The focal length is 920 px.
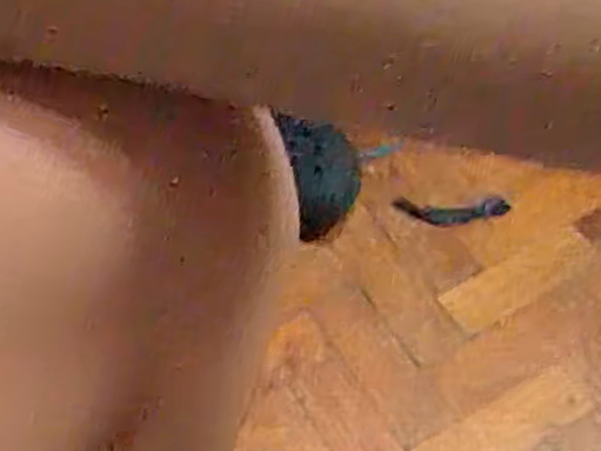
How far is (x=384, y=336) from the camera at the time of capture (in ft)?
2.318

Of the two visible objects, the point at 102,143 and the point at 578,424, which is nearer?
the point at 102,143

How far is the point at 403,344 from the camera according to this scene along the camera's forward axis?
70.4cm

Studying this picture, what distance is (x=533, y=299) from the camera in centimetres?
71.9

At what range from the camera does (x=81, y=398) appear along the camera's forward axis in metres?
0.244

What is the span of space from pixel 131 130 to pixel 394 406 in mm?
508

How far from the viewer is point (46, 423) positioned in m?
0.244

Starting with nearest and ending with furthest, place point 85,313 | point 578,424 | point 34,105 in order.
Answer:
point 34,105 → point 85,313 → point 578,424

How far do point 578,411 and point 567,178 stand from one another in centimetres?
20.3

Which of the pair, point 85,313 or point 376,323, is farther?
point 376,323

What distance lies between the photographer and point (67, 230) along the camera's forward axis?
21.4cm

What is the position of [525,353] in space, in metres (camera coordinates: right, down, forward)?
(0.168, 0.096, 0.697)

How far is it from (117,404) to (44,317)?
3.6 cm

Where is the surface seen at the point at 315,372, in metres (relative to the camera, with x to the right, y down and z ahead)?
(0.011, 0.110, 0.686)

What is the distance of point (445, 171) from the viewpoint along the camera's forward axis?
2.551 feet

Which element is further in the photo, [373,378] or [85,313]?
[373,378]

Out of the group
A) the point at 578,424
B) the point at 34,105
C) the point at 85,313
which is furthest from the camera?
the point at 578,424

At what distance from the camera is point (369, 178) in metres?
0.796

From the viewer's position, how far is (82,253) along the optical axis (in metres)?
0.220

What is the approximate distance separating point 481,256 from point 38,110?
0.588m

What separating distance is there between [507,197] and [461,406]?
0.189m

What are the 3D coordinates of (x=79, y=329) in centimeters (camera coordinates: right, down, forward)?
(-5.7, 2.7, 23.3)

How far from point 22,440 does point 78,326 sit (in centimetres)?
3.9
